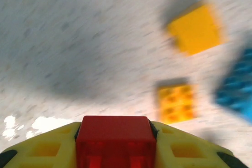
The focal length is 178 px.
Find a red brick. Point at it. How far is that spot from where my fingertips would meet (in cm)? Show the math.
Where the fingertips would meet: at (115, 132), depth: about 9.3 cm
Red brick: at (115, 146), depth: about 7.1 cm
Ahead = object depth - fingertip depth = 7.1 - 9.3 = -2.2 cm
Right of the fingertips: about 0.0 cm
Down from the fingertips: about -0.2 cm
Total distance = sqrt(ahead^2 + right^2 + down^2) = sqrt((-2.2)^2 + 0.0^2 + (-0.2)^2) = 2.2 cm
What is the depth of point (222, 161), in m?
0.056
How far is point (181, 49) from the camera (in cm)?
14.4
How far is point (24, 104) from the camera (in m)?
0.136
